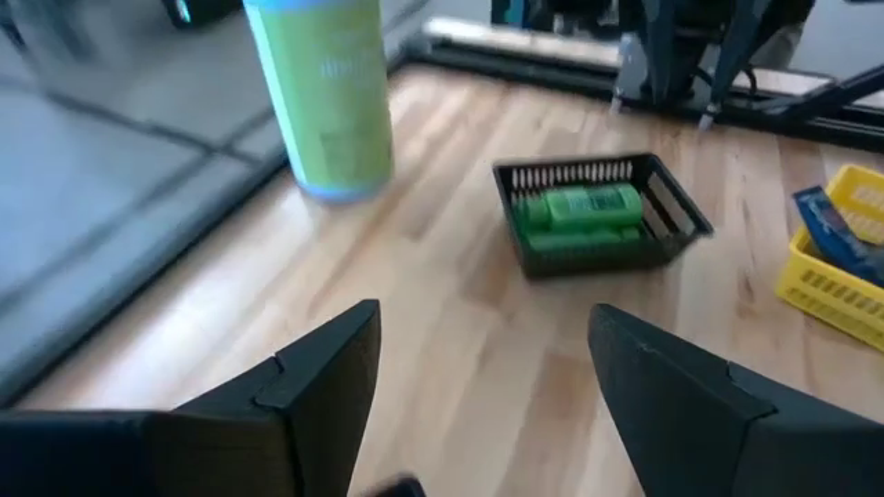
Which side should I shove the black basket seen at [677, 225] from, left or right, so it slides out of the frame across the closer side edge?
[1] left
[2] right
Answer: 1
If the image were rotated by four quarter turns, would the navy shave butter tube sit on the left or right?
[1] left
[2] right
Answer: 2
